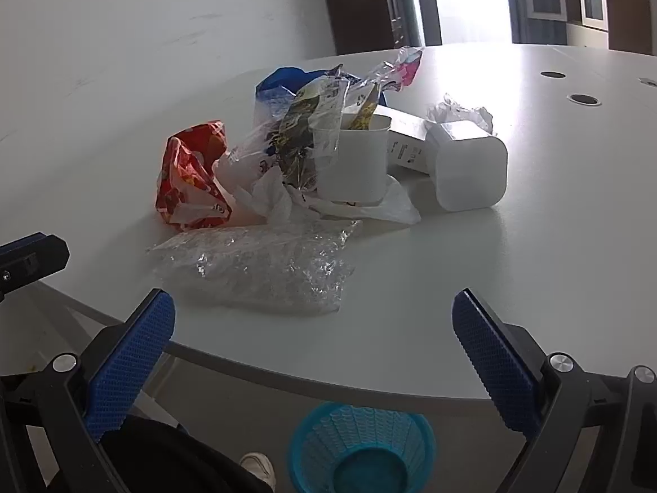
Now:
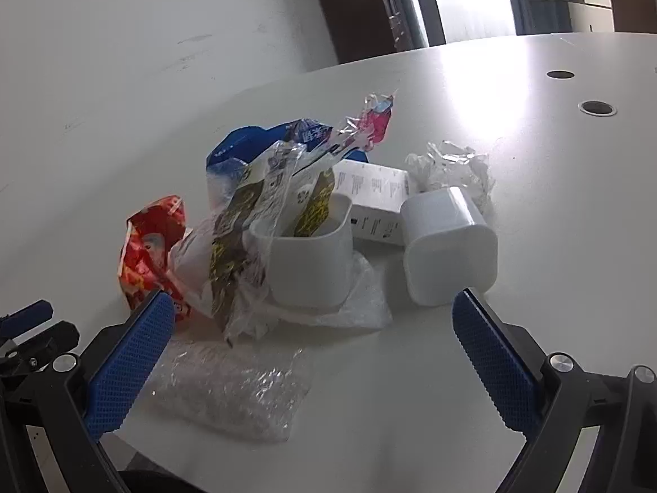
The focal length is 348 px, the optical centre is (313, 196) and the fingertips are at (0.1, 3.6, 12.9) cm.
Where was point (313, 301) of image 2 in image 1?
[355, 196]
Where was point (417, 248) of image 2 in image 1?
[445, 152]
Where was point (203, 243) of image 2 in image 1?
[259, 143]
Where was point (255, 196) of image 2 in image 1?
[312, 105]
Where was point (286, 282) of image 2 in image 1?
[337, 174]
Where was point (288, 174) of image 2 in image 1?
[342, 90]
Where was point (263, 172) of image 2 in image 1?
[317, 90]
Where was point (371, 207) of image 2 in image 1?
[400, 132]
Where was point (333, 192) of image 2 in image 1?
[374, 112]
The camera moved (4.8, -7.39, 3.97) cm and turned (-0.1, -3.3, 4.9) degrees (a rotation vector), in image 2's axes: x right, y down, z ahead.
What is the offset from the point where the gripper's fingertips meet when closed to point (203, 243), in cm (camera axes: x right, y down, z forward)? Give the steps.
Match in image 1: (259, 143)
Lens distortion: small
With the camera's turn undone = (259, 143) rotated by (0.1, 3.3, -4.9) degrees = (275, 147)
Parallax in y = 147 - 243 = -96 px
Pixels from centre = 147 - 196 = -49 px
Depth = (focal length * move down - pixels from centre * move ahead) / parallax = (348 * (-7.39) - (-49) * 3.97) / (-96) = (-2571.72 - (-194.53)) / (-96) = -2377.19 / (-96) = 24.8 cm
Right of the camera: about -8.2 cm
Down from the camera: about 3.4 cm
From the fingertips = (right, down, depth) - fingertips = (-8.2, 3.4, 24.8) - (0.1, 3.6, 12.9) = (-8.3, -0.2, 11.9) cm
Between the fingers? no
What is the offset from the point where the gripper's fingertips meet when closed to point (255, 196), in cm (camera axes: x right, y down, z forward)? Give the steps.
Match in image 1: (312, 105)
Lens distortion: small
With the camera's turn undone = (312, 105) rotated by (0.1, 3.3, -4.9) degrees = (324, 104)
Parallax in y = 104 - 196 = -92 px
Pixels from centre = 104 - 196 = -92 px
Depth = (focal length * move down - pixels from centre * move ahead) / parallax = (348 * (-7.39) - (-92) * 3.97) / (-92) = (-2571.72 - (-365.24)) / (-92) = -2206.48 / (-92) = 24.0 cm
Right of the camera = (x - centre x) * depth / focal length = (255 - 313) * 24.0 / 348 = -4.0 cm
Down from the camera = (y - centre y) * depth / focal length = (196 - 196) * 24.0 / 348 = 0.0 cm
From the fingertips = (right, down, depth) - fingertips = (-4.0, 0.0, 24.0) - (0.1, 3.6, 12.9) = (-4.1, -3.6, 11.1) cm
Between the fingers? no
